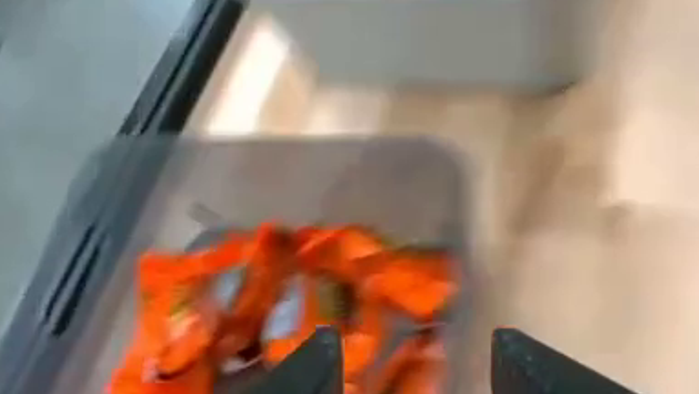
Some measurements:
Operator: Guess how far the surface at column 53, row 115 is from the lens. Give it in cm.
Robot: 198.2 centimetres
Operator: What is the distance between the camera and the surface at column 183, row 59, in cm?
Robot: 41.4 centimetres
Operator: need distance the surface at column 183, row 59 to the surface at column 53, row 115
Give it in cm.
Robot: 179.4 centimetres
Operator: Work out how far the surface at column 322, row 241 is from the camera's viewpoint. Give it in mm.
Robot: 269 millimetres
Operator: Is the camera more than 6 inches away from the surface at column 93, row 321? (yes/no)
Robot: yes
